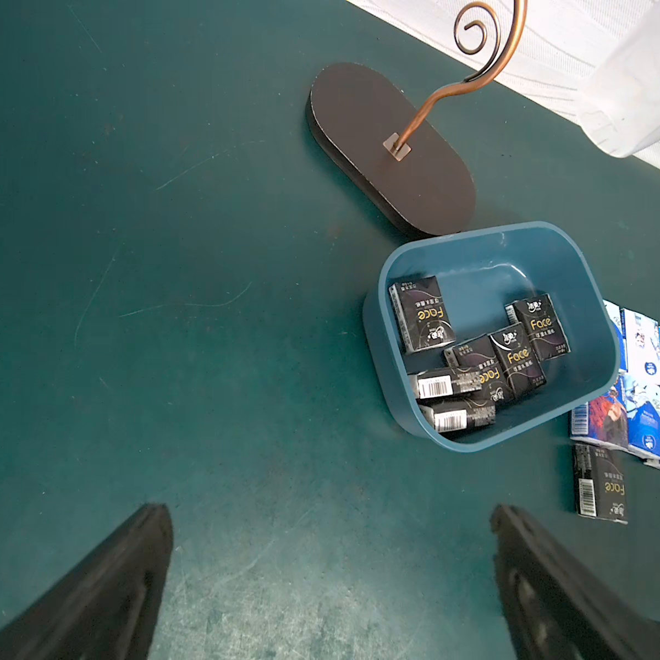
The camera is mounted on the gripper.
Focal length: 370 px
Moving straight along its axis, the tool tip reaches the level of the blue storage box located at (493,267) after 32.0 cm.
The left/right gap between the gripper fingers and the blue storage box located at (493,267) measures 17.3 cm to the right.
